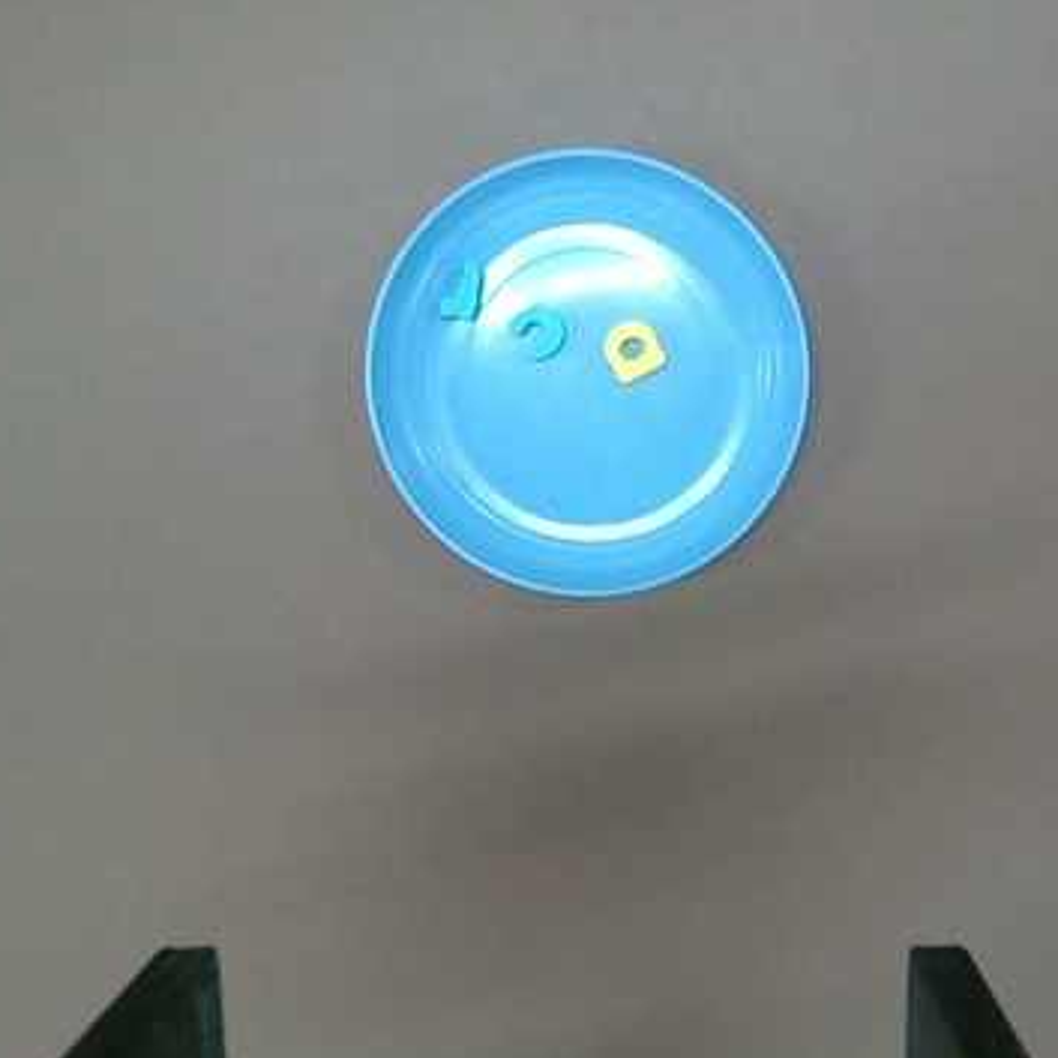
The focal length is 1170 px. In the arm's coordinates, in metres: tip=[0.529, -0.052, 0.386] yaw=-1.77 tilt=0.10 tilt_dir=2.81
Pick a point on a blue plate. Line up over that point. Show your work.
Blue plate: at (588, 370)
Where the gripper would land: (630, 510)
Gap right in the image ≈ -0.018 m
Gap up in the image ≈ 0.066 m
Image right, in the arm's axes = (cos(yaw), sin(yaw)) = (cos(-1.77), sin(-1.77)) = (-0.198, -0.980)
Image up, in the arm's axes = (-sin(yaw), cos(yaw)) = (0.980, -0.198)
Move = gap right · image right + gap up · image up = -0.018 · (-0.198, -0.980) + 0.066 · (0.980, -0.198) = (0.068, 0.005) m
Goal = tip + move = (0.529, -0.052) + (0.068, 0.005) = (0.597, -0.047) m
Length of the move = √(0.068² + 0.005²) = 0.068 m
Lined up before the move (within 0.02 m)? 0.068 ≥ 0.02, so no
